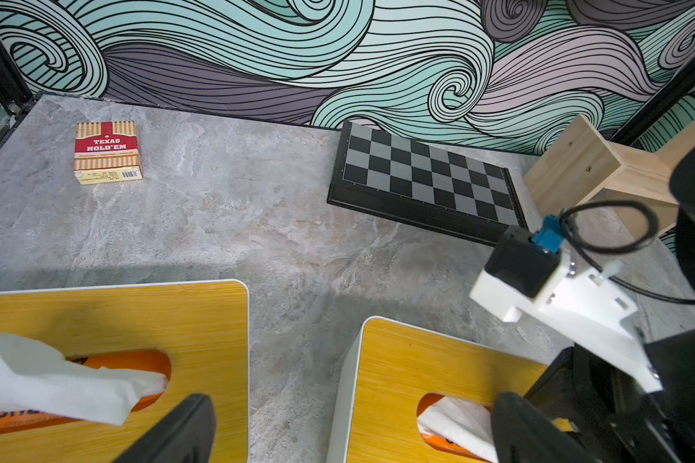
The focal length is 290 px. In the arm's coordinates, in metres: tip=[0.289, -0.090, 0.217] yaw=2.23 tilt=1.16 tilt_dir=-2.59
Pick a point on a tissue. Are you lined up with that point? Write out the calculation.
Tissue: pixel (458, 423)
Going straight down, the gripper lands at: (299, 462)
Gap right in the image ≈ 0.118 m
Gap up in the image ≈ 0.020 m
Image right, in the arm's axes = (cos(yaw), sin(yaw)) = (cos(2.23), sin(2.23)) = (-0.612, 0.790)
Image up, in the arm's axes = (-sin(yaw), cos(yaw)) = (-0.790, -0.612)
Move = gap right · image right + gap up · image up = 0.118 · (-0.612, 0.790) + 0.020 · (-0.790, -0.612) = (-0.088, 0.081) m
New position = tip + move = (0.289, -0.090) + (-0.088, 0.081) = (0.201, -0.009) m
Length of the move = √((-0.088)² + 0.081²) = 0.120 m
Lined up (within 0.02 m)? 0.120 ≥ 0.02, so no
